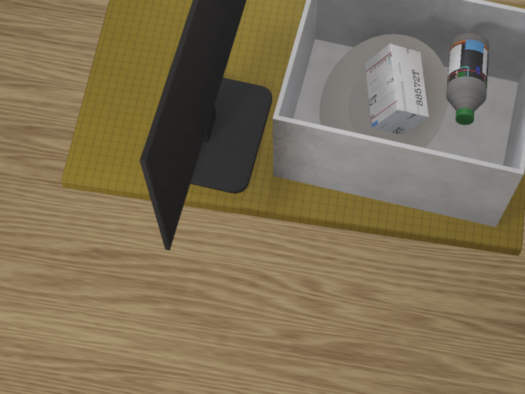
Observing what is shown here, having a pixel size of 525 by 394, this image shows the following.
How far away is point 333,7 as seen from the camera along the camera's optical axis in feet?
6.037

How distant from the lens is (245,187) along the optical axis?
1826 mm

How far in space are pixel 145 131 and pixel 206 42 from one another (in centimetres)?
34.2

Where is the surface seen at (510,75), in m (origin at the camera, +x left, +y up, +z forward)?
(-0.455, 0.223, 1.891)

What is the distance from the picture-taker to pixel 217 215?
8.406 ft

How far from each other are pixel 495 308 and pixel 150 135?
52.44 inches

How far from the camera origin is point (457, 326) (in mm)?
2442

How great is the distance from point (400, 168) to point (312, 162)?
15.4 centimetres

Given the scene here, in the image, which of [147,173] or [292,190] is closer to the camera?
[147,173]

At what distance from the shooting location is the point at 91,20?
109.90 inches

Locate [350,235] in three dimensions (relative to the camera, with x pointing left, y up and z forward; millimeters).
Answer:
(-217, -96, 2536)

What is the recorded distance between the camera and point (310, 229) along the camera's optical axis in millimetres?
2544

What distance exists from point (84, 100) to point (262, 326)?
79.6 centimetres

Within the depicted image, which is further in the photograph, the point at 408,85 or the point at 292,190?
the point at 292,190

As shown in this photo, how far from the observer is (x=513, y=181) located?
1.626 m

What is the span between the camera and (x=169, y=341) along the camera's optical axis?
2.437m

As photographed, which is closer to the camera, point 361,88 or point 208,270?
point 361,88
